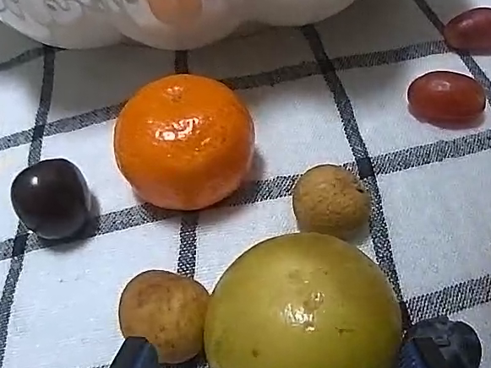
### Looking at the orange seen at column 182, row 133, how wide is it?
0.042 m

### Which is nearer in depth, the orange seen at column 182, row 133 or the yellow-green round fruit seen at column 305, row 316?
The yellow-green round fruit

